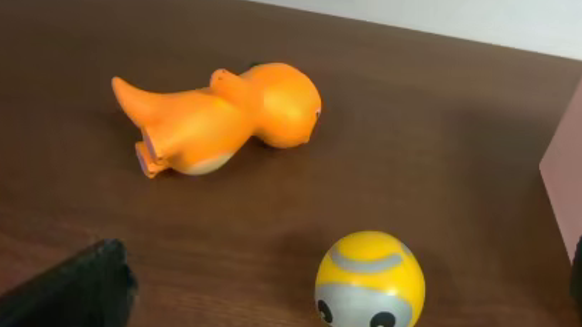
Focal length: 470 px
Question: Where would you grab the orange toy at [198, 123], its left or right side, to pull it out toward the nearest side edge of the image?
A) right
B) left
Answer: B

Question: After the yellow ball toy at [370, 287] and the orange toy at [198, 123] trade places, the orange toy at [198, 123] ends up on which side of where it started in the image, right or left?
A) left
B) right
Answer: B

